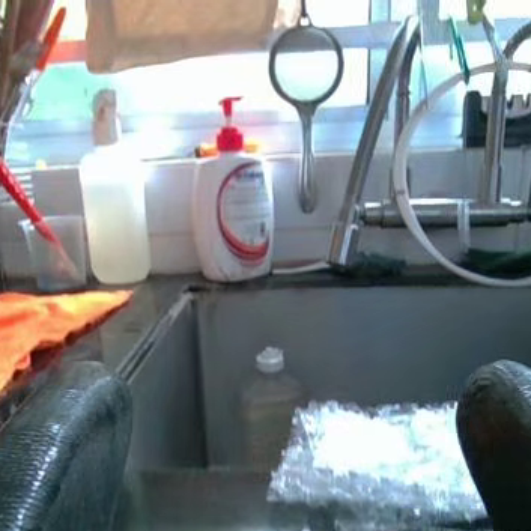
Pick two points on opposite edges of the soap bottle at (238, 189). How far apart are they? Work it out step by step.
True size ≈ 8.2 cm
Edge pixels: (194, 189), (271, 189)
Size in pixels = 271 - 194 = 77 px
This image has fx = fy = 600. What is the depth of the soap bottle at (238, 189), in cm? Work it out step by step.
Distance = focal length × true size / size in pixels = 600 × 8.2 / 77 = 63.9 cm
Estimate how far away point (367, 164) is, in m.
0.491
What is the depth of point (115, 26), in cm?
62.8
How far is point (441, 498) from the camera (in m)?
0.196
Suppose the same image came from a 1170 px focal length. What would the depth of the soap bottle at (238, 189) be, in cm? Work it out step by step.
Distance = focal length × true size / size in pixels = 1170 × 8.2 / 77 = 124.6 cm
